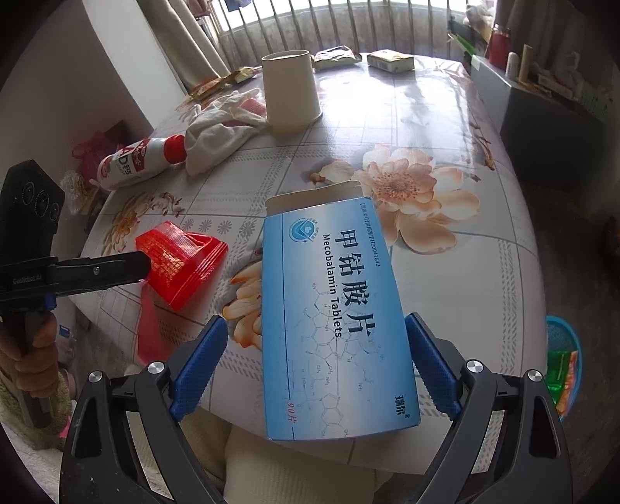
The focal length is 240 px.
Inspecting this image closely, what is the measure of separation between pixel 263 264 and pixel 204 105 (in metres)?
0.472

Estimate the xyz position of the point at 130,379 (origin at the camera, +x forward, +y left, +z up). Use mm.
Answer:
(57, 67, -45)

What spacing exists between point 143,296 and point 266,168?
0.178 m

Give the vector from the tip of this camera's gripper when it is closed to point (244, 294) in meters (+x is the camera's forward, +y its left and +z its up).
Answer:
(0.034, 0.053, 0.008)

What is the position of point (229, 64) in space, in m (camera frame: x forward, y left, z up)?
(1.535, 0.787, 1.726)

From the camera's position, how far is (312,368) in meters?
0.095

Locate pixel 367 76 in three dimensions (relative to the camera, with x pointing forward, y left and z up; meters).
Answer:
(0.307, -0.084, 0.295)

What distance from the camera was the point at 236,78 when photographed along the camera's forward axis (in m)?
0.390

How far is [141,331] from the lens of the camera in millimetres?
163

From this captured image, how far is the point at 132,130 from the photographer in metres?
0.766

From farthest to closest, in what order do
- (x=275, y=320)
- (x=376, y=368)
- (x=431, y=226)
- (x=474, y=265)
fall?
(x=431, y=226) → (x=474, y=265) → (x=275, y=320) → (x=376, y=368)

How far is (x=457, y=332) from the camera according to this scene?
0.394 feet

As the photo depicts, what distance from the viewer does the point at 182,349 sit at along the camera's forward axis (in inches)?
3.13

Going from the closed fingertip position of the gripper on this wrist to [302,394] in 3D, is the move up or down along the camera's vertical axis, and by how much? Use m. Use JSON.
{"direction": "down", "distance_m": 0.022}

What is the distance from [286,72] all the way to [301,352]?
0.253 m

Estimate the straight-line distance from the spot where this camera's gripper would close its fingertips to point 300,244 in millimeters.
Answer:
43

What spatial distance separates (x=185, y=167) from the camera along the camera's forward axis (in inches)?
9.82

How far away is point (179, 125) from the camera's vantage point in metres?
0.375

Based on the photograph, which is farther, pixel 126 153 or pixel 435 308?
pixel 126 153

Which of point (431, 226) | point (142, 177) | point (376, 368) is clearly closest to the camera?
point (376, 368)

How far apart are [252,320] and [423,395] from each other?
118 millimetres

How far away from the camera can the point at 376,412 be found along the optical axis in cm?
7.9

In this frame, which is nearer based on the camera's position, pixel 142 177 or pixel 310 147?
pixel 310 147

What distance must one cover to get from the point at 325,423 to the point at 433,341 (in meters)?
0.055

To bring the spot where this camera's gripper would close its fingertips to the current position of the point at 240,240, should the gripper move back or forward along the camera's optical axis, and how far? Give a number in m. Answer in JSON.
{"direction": "forward", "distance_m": 0.059}

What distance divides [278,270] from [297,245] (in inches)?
0.74

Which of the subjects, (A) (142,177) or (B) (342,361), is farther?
(A) (142,177)
